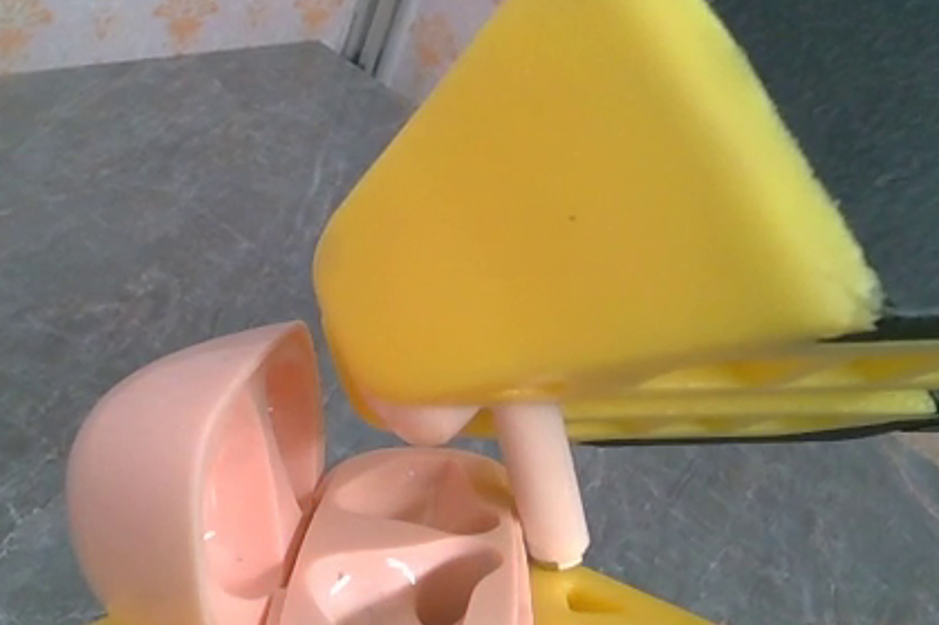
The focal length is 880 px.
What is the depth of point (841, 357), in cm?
6.3
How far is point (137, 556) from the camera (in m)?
0.061
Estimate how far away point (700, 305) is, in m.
0.057
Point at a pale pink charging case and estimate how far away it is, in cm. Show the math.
Location: (375, 583)
Opposite edges: (85, 573), (528, 566)
Apparent span = √((528 - 85)² + (573 - 566)²) = 443 px
True span ≈ 3.5 cm
Distance from the camera = focal length × true span / apparent span = 880 × 3.5 / 443 = 7.0 cm
